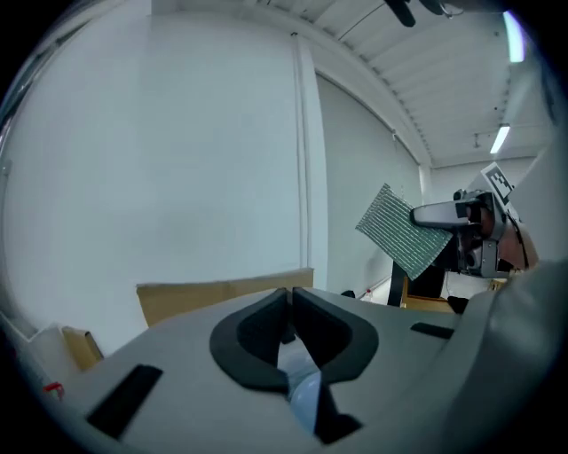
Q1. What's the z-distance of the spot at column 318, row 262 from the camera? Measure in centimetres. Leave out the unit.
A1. 53.7

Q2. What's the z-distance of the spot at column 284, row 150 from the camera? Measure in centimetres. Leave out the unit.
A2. 50.1

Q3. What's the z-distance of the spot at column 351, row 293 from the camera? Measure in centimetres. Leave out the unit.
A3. 98.8

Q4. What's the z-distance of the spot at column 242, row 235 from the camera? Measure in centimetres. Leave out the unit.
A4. 42.7

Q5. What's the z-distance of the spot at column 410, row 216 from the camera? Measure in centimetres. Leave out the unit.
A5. 14.7

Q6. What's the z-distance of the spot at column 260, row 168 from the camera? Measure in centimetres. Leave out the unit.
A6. 45.6

